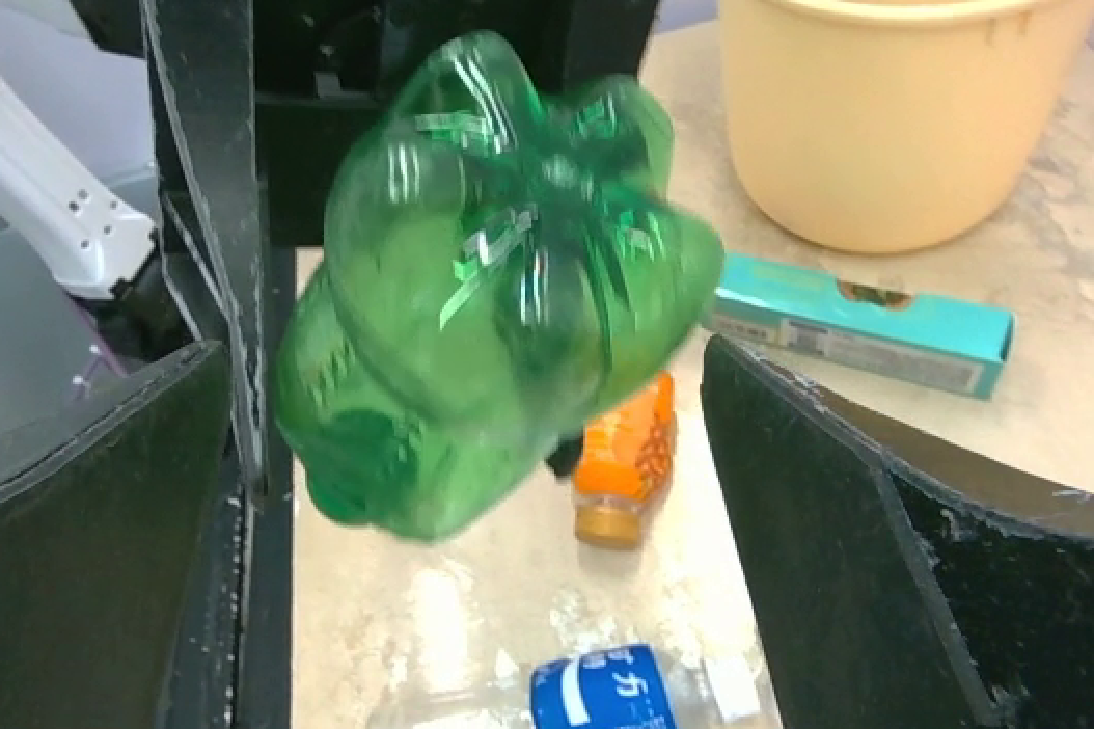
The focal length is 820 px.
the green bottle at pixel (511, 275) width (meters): 0.053
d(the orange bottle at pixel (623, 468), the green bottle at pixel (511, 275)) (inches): 16.7
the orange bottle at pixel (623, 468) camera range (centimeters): 50.6
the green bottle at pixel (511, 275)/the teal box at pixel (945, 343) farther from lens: teal box
